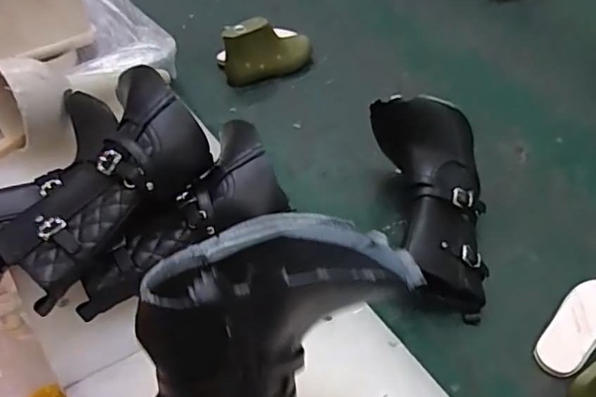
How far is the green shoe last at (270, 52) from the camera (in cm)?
74.9
